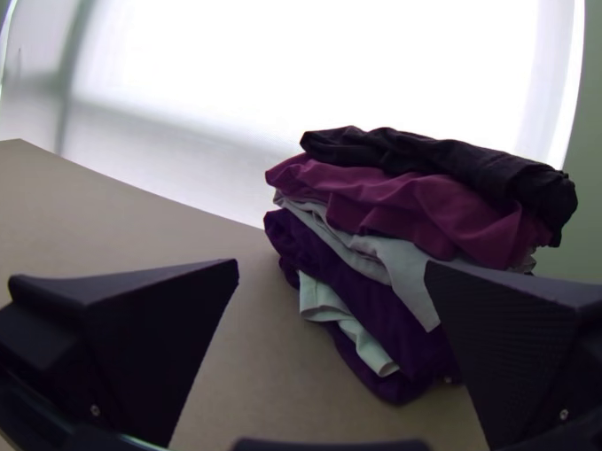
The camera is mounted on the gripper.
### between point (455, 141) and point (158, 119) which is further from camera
Point (158, 119)

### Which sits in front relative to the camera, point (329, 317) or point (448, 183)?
Point (448, 183)

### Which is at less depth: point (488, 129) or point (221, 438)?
Point (221, 438)

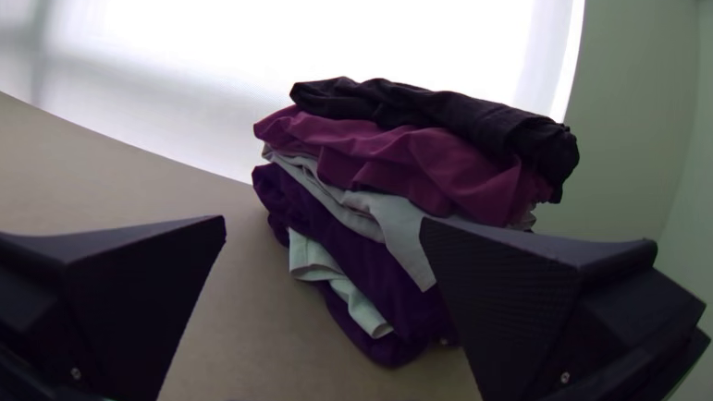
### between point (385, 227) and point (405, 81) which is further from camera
Point (405, 81)

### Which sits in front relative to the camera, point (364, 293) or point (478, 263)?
Point (478, 263)

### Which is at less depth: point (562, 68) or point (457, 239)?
Point (457, 239)

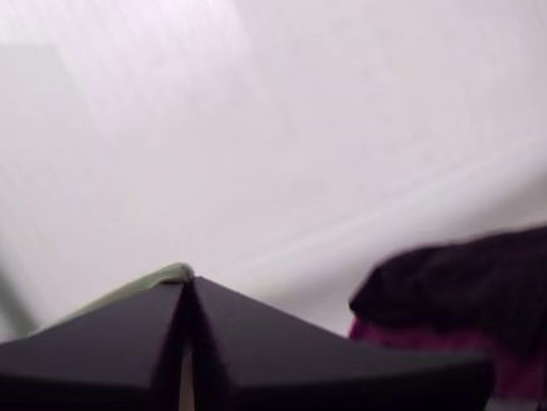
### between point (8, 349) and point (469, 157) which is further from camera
Point (469, 157)

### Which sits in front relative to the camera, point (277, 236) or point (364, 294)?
Point (364, 294)

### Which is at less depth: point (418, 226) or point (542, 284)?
Point (542, 284)

